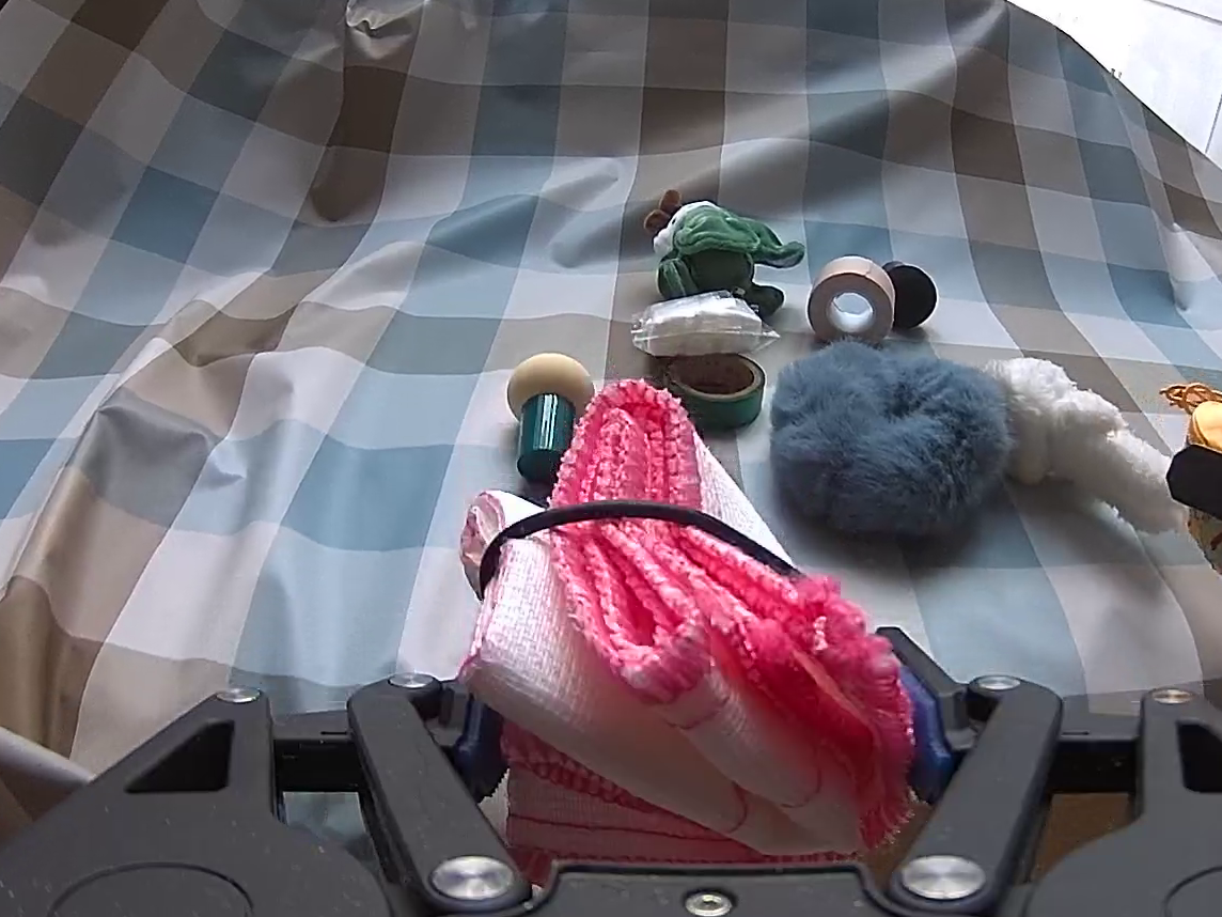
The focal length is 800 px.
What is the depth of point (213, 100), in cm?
46.0
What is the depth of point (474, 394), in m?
0.37
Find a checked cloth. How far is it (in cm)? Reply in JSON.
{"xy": [202, 279], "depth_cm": 44.5}
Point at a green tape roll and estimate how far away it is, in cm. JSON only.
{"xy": [718, 390], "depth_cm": 39.0}
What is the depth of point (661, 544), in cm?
11.1
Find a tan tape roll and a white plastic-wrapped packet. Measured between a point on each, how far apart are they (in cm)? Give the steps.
Tan tape roll: pixel (849, 274), depth: about 41.9 cm
White plastic-wrapped packet: pixel (713, 322), depth: about 36.1 cm
Offset across the image: about 8.3 cm
Depth offset = 41.9 - 36.1 = 5.8 cm
Distance = sqrt(offset across the image^2 + depth offset^2) = sqrt(8.3^2 + 5.8^2) = 10.1 cm
